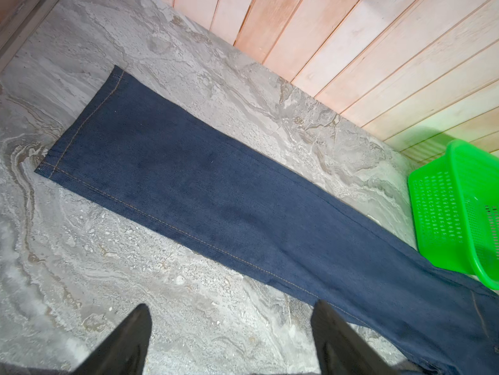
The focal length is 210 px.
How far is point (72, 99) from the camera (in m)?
0.262
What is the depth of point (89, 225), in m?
0.239
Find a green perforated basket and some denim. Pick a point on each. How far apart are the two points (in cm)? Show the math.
Green perforated basket: at (472, 194), depth ≈ 57.0 cm
Denim: at (138, 157), depth ≈ 27.4 cm
Gap in the image plane ≈ 78.2 cm
Depth gap = 57.0 - 27.4 = 29.6 cm
Straight-line distance = sqrt(gap in the image plane^2 + depth gap^2) = sqrt(78.2^2 + 29.6^2) = 83.6 cm
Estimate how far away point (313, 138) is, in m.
0.405
